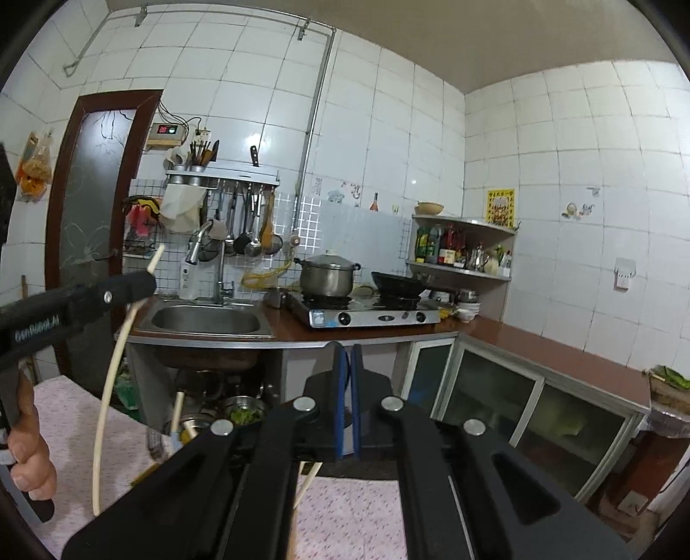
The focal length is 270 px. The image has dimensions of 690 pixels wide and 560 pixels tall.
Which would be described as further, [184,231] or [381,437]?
[184,231]

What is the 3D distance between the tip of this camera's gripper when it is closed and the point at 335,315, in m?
0.912

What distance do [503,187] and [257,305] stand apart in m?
1.818

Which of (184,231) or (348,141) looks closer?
(184,231)

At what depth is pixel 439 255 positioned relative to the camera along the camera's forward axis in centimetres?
165.0

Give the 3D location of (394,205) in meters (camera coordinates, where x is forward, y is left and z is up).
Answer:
(1.677, -0.317, 0.511)

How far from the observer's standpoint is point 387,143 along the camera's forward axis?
1.577 meters

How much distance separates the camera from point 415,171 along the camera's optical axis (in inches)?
67.43

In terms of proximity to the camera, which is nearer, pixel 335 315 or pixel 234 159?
pixel 335 315

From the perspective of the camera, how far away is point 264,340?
0.856 meters

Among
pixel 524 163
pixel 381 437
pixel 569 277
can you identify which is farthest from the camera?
pixel 524 163

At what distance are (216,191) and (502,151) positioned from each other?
1.946 m

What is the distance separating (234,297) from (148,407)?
2.287ft

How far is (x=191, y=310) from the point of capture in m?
1.030

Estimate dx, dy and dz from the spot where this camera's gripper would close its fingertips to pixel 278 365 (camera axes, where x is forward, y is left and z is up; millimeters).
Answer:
(807, 253, -271)

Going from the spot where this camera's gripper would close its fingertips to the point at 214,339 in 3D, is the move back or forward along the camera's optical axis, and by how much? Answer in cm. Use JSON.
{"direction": "forward", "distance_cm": 64.3}

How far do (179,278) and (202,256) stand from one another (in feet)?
0.608

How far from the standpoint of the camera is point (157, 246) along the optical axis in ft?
3.579

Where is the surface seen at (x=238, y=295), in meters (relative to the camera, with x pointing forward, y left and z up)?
(1.273, 0.547, -0.065)

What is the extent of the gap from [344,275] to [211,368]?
2.186 feet

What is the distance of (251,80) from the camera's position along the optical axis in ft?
3.665

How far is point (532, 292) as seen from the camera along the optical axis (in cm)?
140.4

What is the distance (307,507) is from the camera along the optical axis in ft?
0.881

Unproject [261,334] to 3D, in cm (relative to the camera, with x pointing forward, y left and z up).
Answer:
(88.6, 29.7, -18.2)

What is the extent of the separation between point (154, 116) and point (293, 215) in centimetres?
101.7

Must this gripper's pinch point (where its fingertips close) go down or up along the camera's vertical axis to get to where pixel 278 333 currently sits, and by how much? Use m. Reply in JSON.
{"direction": "down", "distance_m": 0.150}

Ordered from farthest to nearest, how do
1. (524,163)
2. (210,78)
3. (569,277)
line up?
(524,163) → (569,277) → (210,78)
